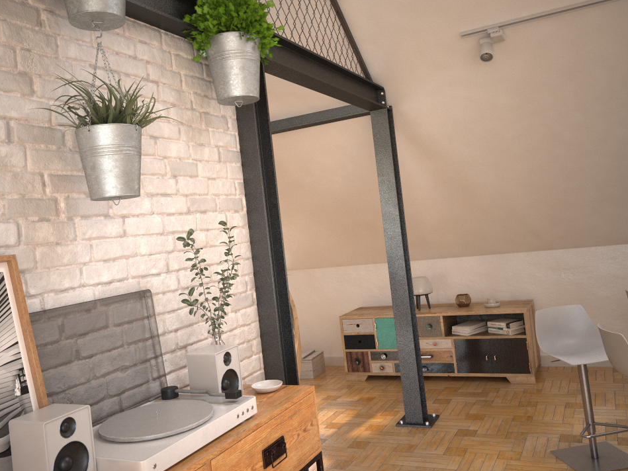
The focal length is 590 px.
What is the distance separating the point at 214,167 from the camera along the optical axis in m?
2.47

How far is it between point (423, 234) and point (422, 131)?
4.49 feet

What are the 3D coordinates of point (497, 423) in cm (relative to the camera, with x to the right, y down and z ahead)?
(130, 133, 422)

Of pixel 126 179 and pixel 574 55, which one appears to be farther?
pixel 574 55

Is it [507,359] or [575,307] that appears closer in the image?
[575,307]

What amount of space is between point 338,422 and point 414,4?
3.11 m

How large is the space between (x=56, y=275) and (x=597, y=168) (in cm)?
414

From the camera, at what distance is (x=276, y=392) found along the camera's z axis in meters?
2.07

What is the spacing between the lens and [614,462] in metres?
3.39

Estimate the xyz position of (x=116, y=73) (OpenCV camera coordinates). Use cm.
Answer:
(-68, -56, 200)

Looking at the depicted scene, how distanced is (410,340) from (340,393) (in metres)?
1.35

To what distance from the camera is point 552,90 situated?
4.05 metres

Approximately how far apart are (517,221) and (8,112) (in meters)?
4.50

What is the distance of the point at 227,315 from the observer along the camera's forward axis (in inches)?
96.6

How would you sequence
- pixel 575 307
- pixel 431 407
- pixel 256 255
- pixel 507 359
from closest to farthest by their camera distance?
1. pixel 256 255
2. pixel 575 307
3. pixel 431 407
4. pixel 507 359

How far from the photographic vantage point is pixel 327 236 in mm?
6010

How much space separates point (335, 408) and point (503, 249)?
2191 millimetres

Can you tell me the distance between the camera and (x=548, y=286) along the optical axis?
5.51 meters

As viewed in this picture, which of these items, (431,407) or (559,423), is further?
(431,407)

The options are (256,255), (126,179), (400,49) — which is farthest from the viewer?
(400,49)

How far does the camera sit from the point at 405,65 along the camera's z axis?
13.5 ft

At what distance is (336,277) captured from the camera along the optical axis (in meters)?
6.46

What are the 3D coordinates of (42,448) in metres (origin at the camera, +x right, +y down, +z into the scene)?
(-0.61, 0.48, 1.33)
